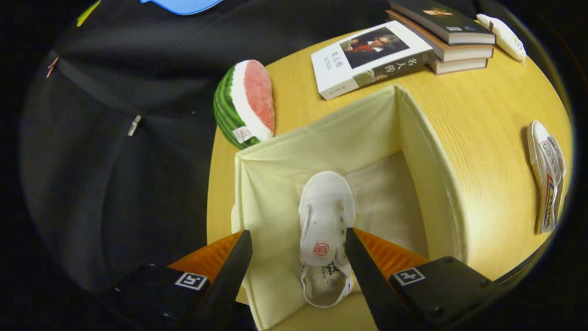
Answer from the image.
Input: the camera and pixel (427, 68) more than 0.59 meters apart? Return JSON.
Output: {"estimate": false}
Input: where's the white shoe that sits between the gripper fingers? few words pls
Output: inside the cream fabric bin
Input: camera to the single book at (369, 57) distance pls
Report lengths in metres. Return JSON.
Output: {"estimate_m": 0.308}
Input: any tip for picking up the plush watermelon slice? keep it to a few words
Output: squeeze gently, it's soft
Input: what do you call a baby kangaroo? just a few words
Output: a joey
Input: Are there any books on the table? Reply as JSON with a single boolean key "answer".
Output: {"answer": true}
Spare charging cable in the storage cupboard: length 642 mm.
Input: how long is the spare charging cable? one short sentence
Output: The spare charging cable is 642 mm long.
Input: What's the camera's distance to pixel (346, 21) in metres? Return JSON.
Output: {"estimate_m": 0.458}
